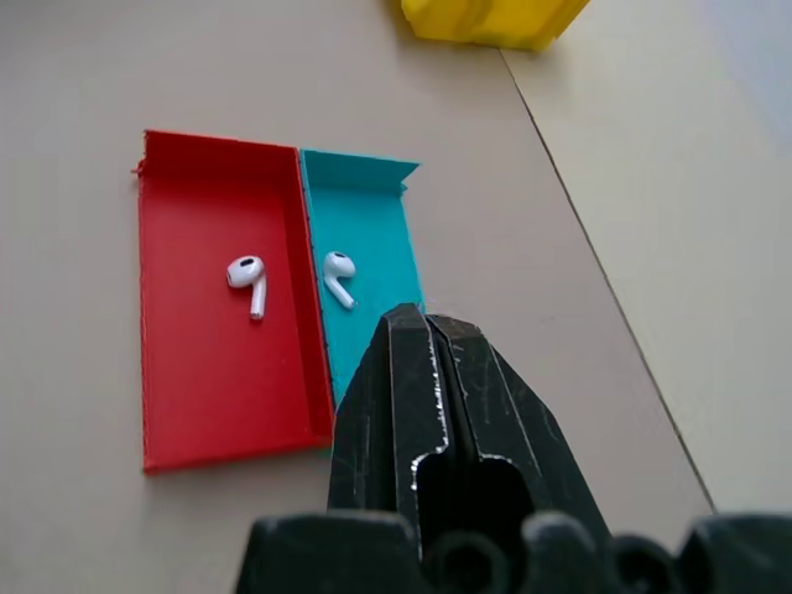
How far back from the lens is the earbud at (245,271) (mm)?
I'd say 225mm.
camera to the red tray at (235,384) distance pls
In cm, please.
I'd estimate 21.3cm.
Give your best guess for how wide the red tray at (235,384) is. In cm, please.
I'd estimate 7.6cm.
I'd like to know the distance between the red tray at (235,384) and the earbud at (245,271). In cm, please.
About 5.1cm, straight-line.
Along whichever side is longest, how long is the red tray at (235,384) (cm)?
Looks like 14.3cm.
